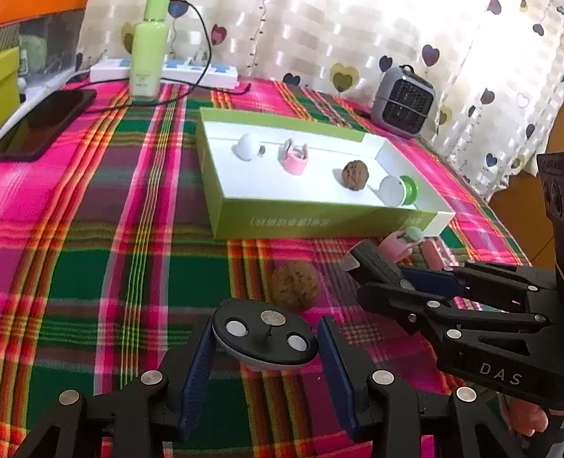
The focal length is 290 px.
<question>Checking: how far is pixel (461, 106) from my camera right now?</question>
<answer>Looks like 67.9 cm.</answer>
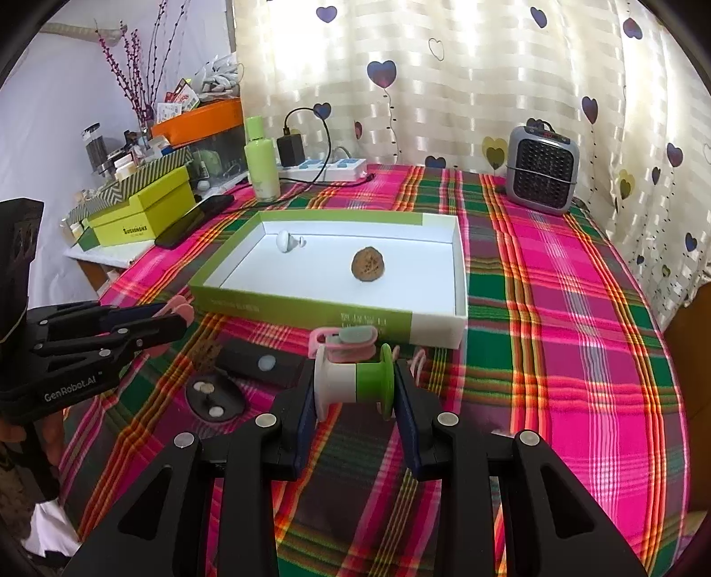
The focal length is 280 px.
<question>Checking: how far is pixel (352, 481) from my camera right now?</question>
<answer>Looks like 13.0 cm.</answer>
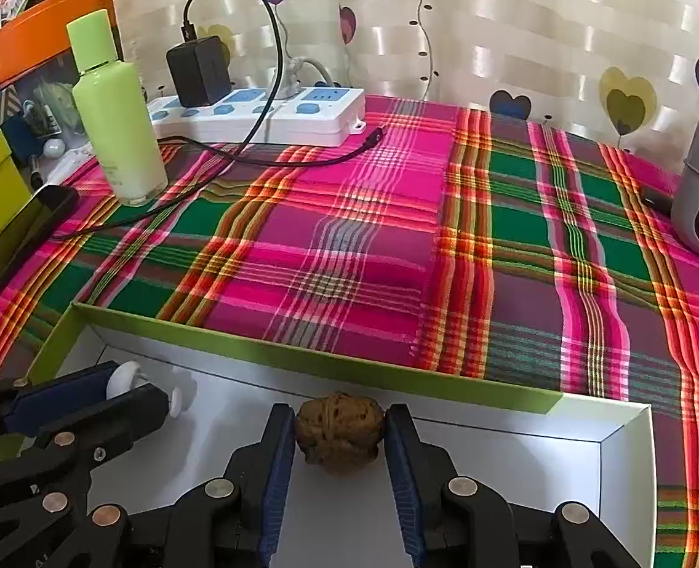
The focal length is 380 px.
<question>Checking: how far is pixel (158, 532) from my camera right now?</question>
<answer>Looks like 6.1 cm.</answer>
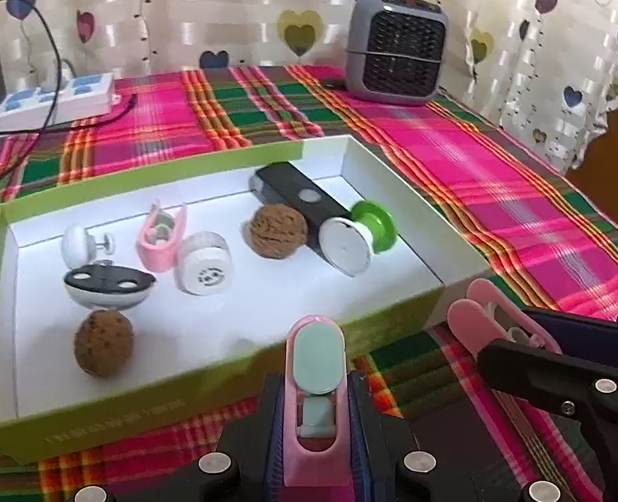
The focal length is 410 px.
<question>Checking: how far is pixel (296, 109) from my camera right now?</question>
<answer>Looks like 41.1 cm.</answer>
